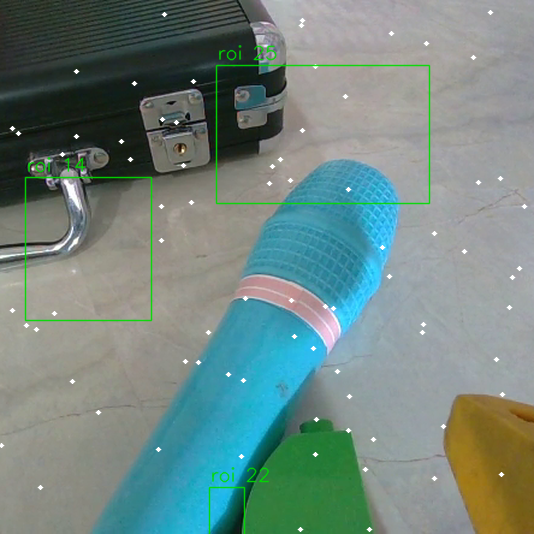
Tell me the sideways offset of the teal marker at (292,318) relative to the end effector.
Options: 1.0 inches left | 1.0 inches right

1.0 inches right

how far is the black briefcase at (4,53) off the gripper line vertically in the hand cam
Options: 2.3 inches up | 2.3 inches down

2.3 inches up

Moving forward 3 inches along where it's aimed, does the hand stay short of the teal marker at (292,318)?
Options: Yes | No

No

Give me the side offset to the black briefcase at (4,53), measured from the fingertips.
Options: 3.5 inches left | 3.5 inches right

3.5 inches left

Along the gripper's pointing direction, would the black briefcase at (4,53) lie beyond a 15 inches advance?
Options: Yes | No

No

